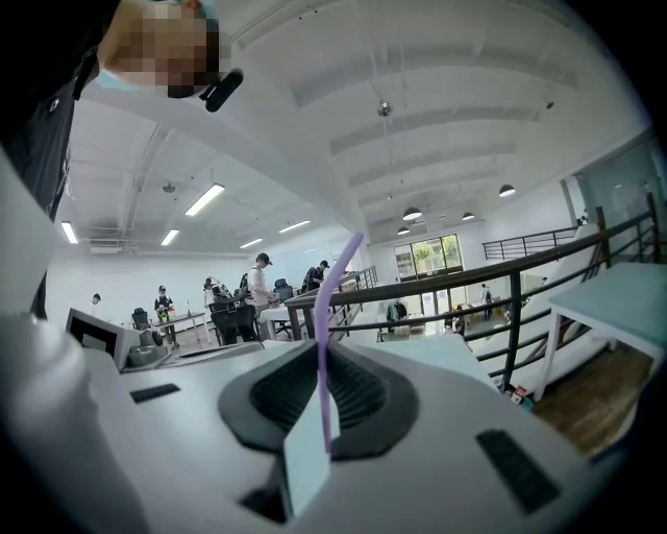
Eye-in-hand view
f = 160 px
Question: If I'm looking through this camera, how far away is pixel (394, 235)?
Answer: It's roughly 570.1 centimetres from the lens.

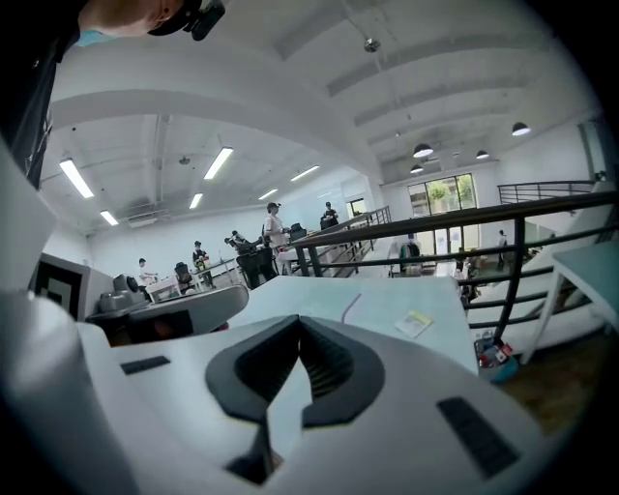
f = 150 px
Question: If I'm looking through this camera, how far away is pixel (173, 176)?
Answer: It's roughly 292.0 centimetres from the lens.

